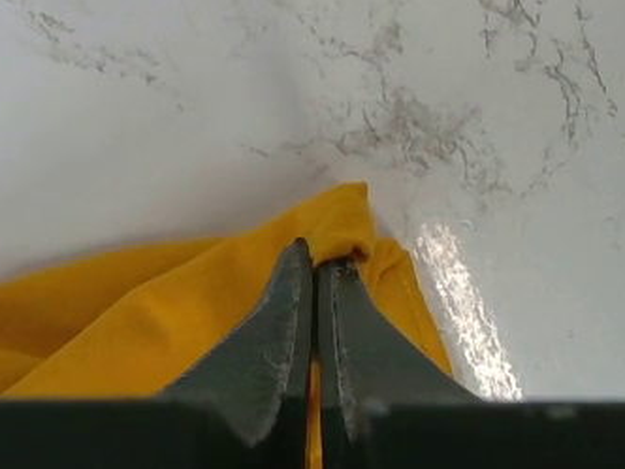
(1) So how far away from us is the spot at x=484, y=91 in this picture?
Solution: 8.1 inches or so.
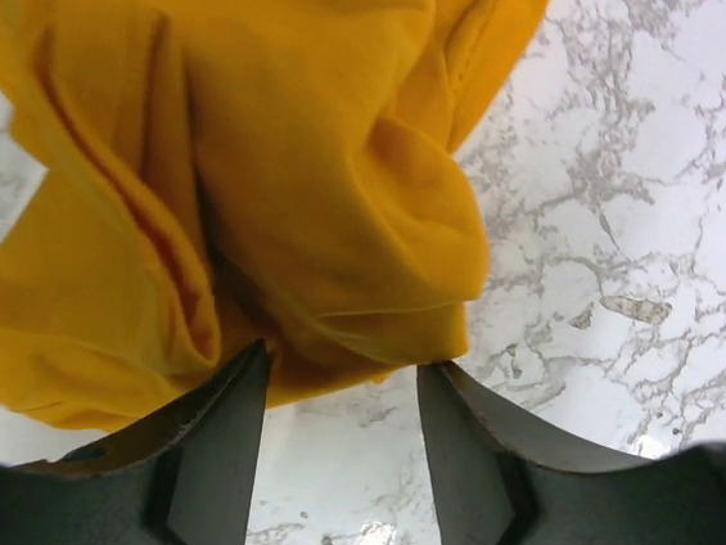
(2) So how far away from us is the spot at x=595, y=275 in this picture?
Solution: 7.5 inches or so.
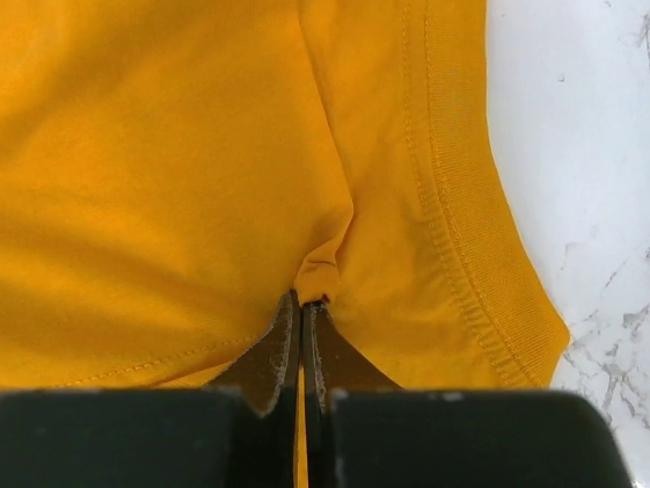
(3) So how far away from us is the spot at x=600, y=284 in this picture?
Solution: 6.3 inches or so.
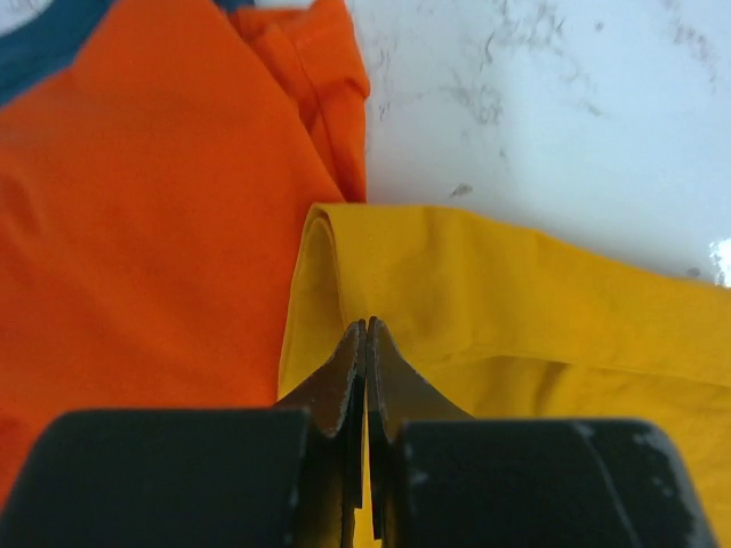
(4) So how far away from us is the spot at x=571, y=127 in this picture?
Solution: 8.7 inches or so.
